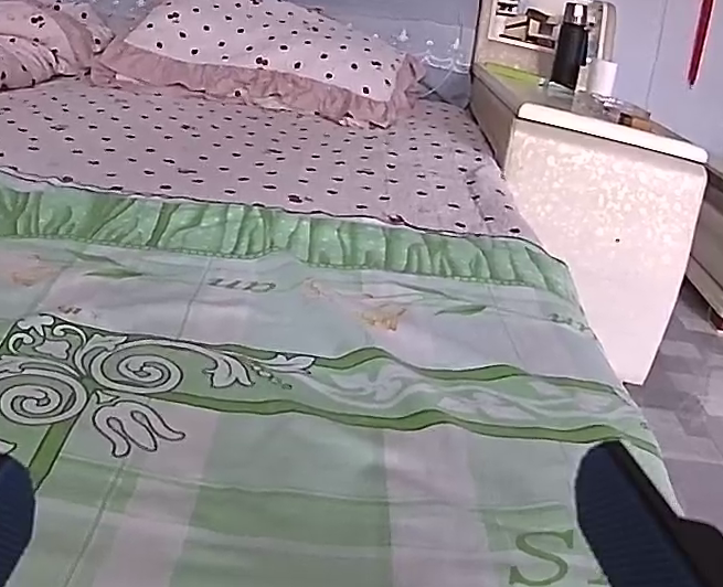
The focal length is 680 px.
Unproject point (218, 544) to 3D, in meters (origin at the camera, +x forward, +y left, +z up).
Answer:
(0.377, 0.083, -0.149)

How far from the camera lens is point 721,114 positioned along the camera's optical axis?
2.343 metres

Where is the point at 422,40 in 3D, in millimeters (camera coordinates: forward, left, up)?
(1944, -192, 759)

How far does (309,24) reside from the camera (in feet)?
5.738

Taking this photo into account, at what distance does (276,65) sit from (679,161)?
987 mm

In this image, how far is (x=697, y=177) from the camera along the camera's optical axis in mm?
1314

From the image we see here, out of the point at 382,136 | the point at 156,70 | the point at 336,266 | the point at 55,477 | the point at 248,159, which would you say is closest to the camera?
the point at 55,477

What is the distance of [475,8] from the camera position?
198.8cm

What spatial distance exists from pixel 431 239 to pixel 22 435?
0.581 meters

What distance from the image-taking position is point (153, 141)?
1.213 metres

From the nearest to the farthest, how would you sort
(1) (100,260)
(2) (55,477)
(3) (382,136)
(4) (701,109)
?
1. (2) (55,477)
2. (1) (100,260)
3. (3) (382,136)
4. (4) (701,109)

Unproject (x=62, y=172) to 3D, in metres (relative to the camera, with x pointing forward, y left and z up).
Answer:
(0.946, 0.450, 0.182)

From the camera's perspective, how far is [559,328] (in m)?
0.698

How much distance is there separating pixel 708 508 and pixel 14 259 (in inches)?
50.45

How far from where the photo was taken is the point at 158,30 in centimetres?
163.8

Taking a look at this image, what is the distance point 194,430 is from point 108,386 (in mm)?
83

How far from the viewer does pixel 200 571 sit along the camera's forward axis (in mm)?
355

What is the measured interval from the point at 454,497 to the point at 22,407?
315 millimetres

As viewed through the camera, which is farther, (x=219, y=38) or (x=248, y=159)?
(x=219, y=38)

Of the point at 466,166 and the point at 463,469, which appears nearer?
the point at 463,469

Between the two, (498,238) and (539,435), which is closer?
(539,435)

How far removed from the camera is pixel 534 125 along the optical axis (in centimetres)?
131.0

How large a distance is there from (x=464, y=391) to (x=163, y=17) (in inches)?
59.06
